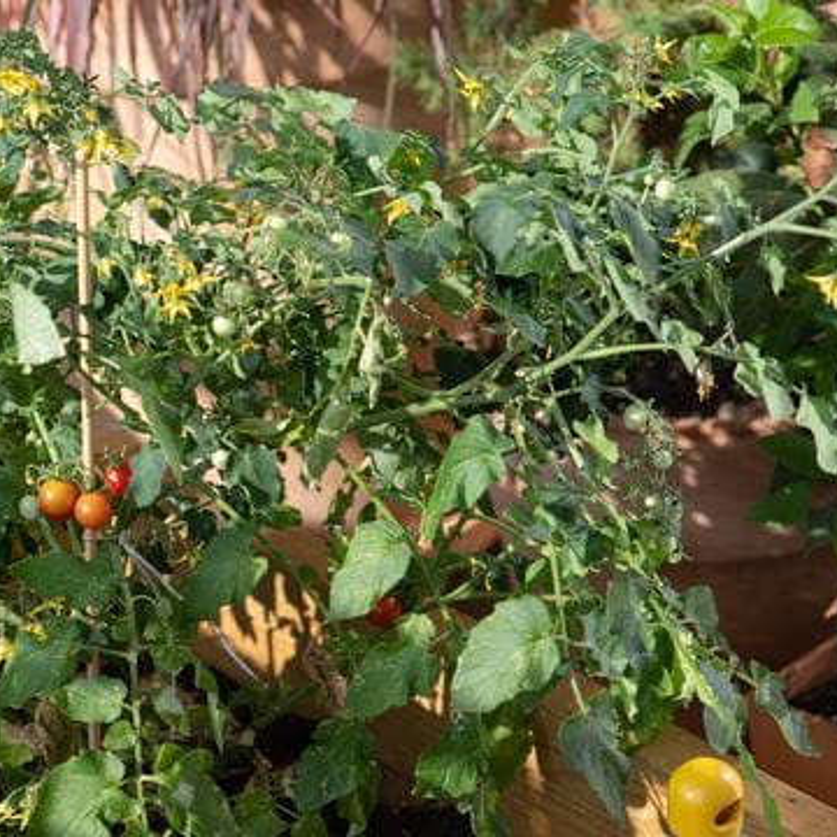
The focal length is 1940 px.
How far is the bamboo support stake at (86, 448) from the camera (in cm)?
124.4
